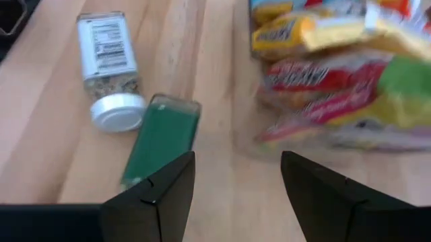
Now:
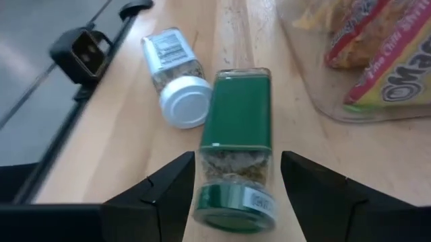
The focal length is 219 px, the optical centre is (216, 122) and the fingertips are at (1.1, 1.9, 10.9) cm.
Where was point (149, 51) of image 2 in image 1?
[86, 40]
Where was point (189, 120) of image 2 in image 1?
[119, 129]
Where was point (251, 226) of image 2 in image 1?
out of view
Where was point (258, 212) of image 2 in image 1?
out of view
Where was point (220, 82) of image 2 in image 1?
[154, 109]
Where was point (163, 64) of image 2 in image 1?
[99, 68]
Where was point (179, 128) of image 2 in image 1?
[107, 133]
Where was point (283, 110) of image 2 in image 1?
[207, 132]
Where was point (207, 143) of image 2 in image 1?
[130, 176]
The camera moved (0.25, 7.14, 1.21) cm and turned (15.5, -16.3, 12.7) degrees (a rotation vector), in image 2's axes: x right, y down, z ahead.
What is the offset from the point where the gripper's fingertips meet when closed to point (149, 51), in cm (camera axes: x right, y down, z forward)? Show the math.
Match in image 1: (86, 40)
Lens distortion: small
With the camera's turn undone = (86, 40) rotated by (-15.5, 16.3, -12.7) degrees = (157, 127)
Parallax in y = 127 - 51 = 76 px
Pixels from centre = 127 - 122 = 5 px
Depth = (focal length * move down - pixels from centre * move ahead) / parallax = (219 * 7.14 - 5 * 1.21) / 76 = (1563.66 - 6.05) / 76 = 1557.61 / 76 = 20.5 cm
Right of the camera = (x - centre x) * depth / focal length = (149 - 216) * 20.5 / 219 = -6.3 cm
Down from the camera = (y - centre y) * depth / focal length = (51 - 122) * 20.5 / 219 = -6.6 cm
From the fingertips = (right, down, depth) - fingertips = (-6.3, -6.6, 20.5) - (1.1, 1.9, 10.9) = (-7.4, -8.5, 9.6) cm
Between the fingers? no
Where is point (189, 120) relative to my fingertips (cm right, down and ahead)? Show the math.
Match in image 1: (119, 129)
Lens distortion: small
With the camera's turn undone = (119, 129) rotated by (-15.5, 16.3, -12.7) degrees = (194, 202)
Parallax in y = 202 - 120 = 82 px
Pixels from centre = 202 - 122 = 80 px
Depth = (focal length * move down - pixels from centre * move ahead) / parallax = (219 * 7.14 - 80 * 1.21) / 82 = (1563.66 - 96.8) / 82 = 1466.86 / 82 = 17.9 cm
Right of the camera = (x - centre x) * depth / focal length = (189 - 216) * 17.9 / 219 = -2.2 cm
Down from the camera = (y - centre y) * depth / focal length = (120 - 122) * 17.9 / 219 = -0.2 cm
From the fingertips = (right, down, depth) - fingertips = (-2.2, -0.2, 17.9) - (1.1, 1.9, 10.9) = (-3.3, -2.1, 7.0) cm
Between the fingers? no
